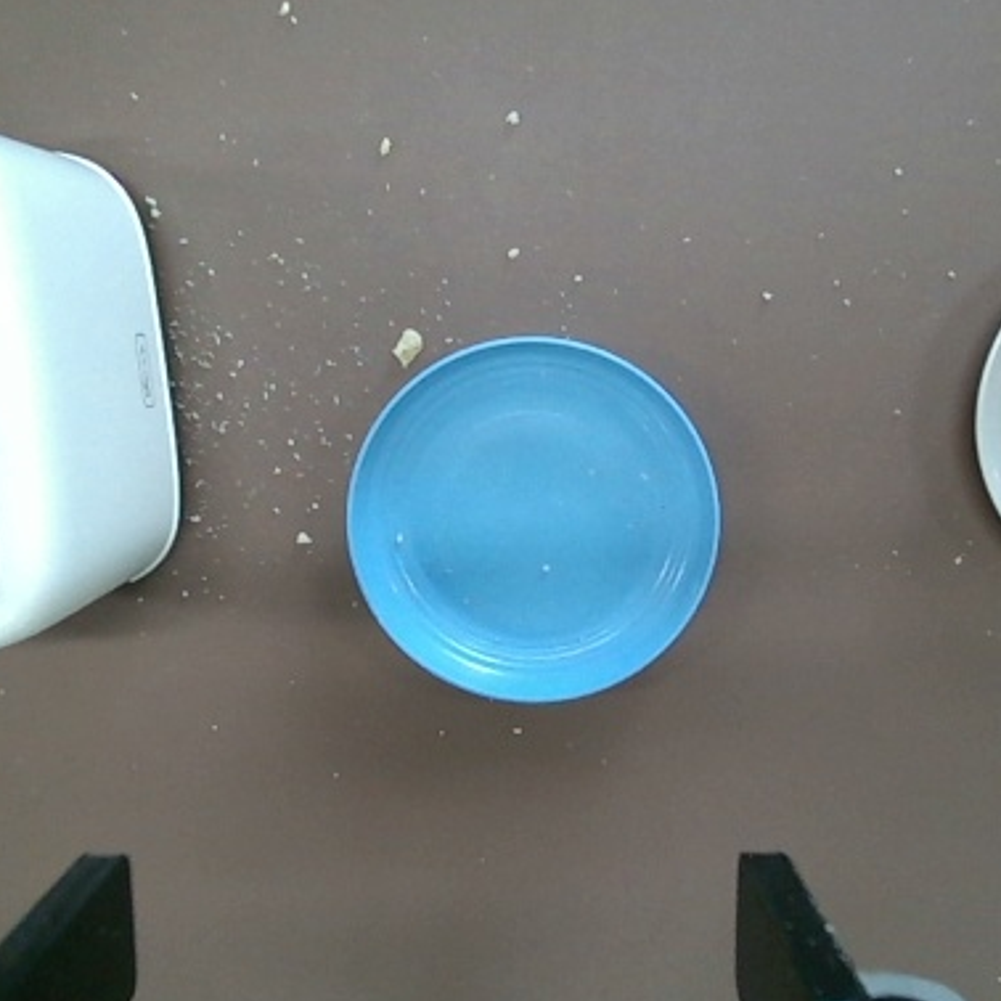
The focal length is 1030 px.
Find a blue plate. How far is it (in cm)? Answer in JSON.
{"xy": [533, 496], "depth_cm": 56.3}
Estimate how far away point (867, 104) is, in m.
0.528
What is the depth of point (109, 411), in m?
0.476
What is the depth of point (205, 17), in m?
0.532
